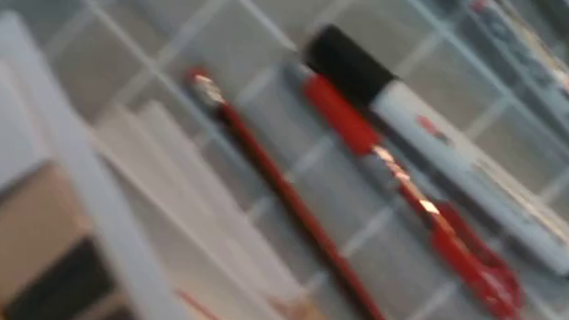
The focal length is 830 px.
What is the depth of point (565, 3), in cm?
32.2
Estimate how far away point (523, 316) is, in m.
0.323
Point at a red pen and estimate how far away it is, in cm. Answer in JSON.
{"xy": [483, 271], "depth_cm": 32.1}
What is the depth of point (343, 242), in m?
0.334
